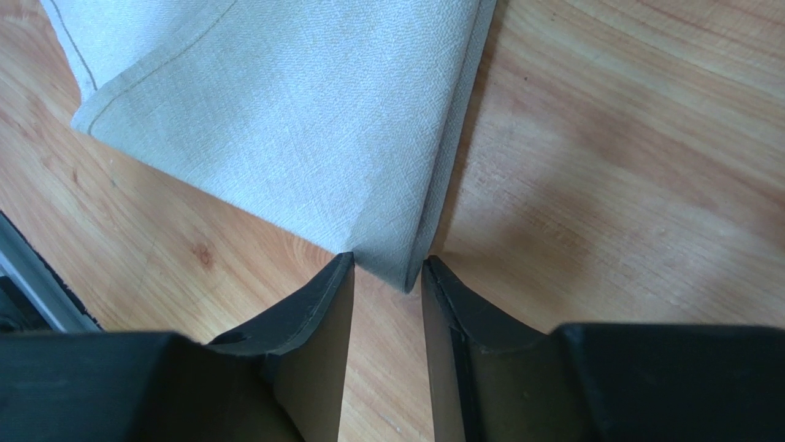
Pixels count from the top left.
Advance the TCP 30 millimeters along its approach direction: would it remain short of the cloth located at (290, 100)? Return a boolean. true
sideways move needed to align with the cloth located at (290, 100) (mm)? left: 40
